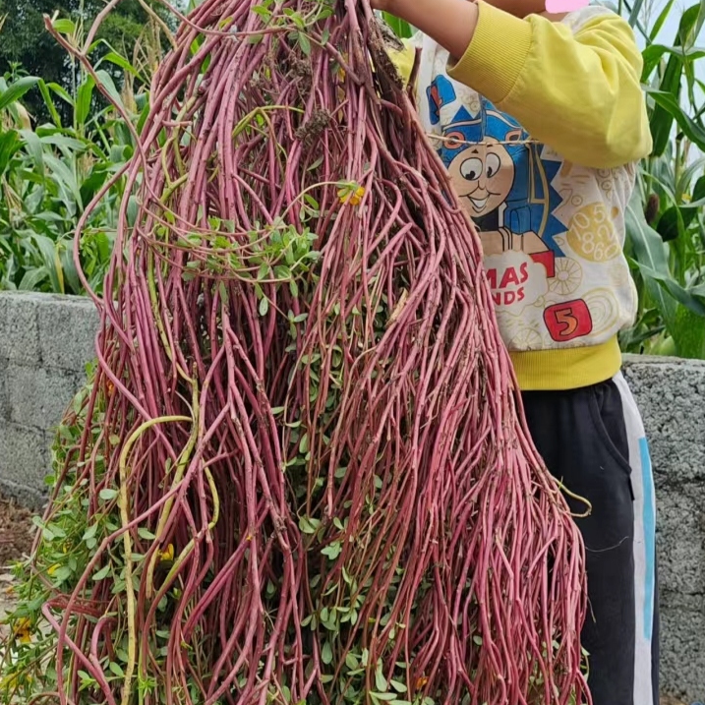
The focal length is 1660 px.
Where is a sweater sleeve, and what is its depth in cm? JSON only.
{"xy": [563, 83], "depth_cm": 128.1}
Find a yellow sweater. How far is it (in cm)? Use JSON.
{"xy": [546, 180], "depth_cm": 143.9}
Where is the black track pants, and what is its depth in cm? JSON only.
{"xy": [620, 617], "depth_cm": 152.3}
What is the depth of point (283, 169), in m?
1.234
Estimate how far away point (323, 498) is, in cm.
122.5
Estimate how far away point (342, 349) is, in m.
1.206
